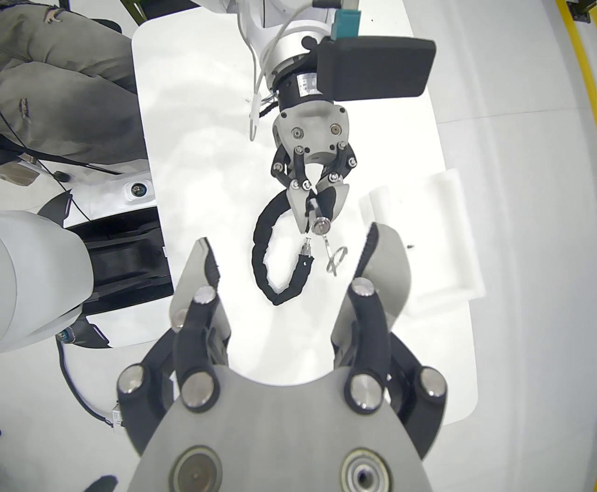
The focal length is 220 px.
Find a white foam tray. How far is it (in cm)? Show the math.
Location: (426, 210)
Endpoints: (407, 182), (439, 312)
Span in pixels = sqrt((439 - 407)^2 + (312 - 182)^2) = 134 px
Real span: about 26.4 cm
Depth = focal length * real span / span in pixels = 220 * 26.4 / 134 = 43.3 cm
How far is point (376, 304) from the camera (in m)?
0.078
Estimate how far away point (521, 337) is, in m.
1.094
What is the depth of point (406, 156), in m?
0.451
